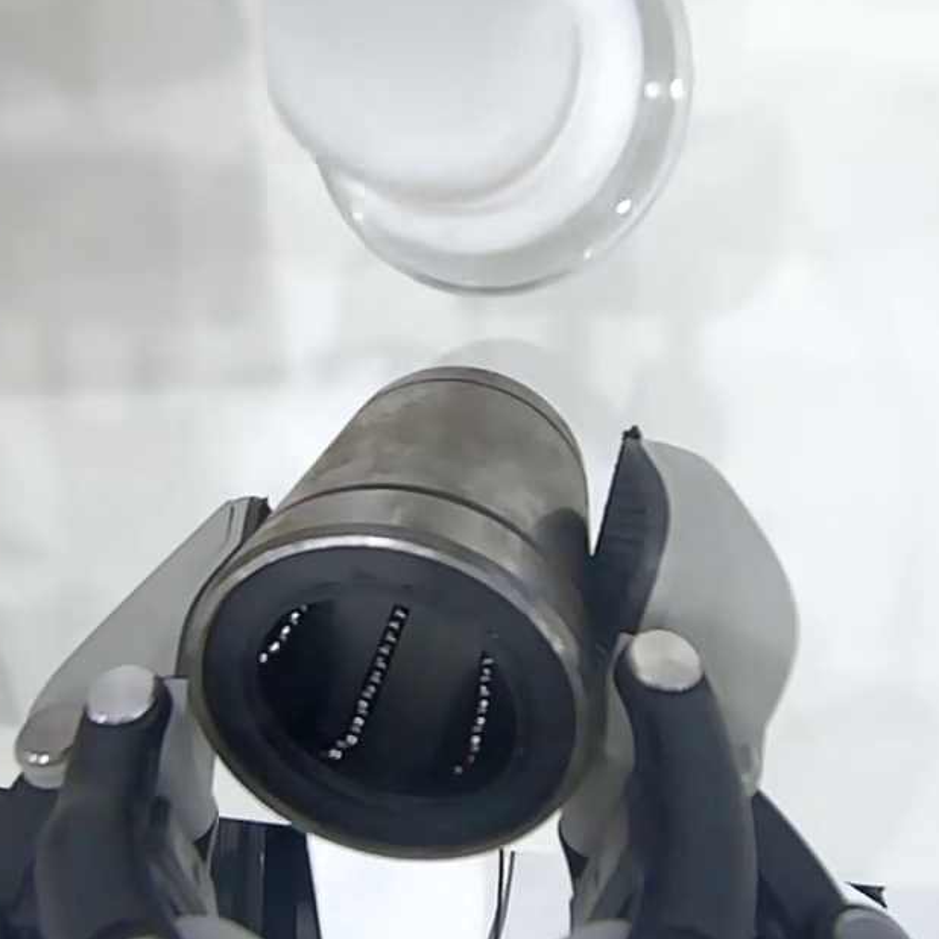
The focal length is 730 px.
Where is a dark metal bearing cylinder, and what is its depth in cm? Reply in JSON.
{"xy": [391, 654], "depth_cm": 10.2}
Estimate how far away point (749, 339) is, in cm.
16.5
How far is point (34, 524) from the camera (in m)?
0.226
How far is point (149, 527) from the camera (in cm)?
21.8
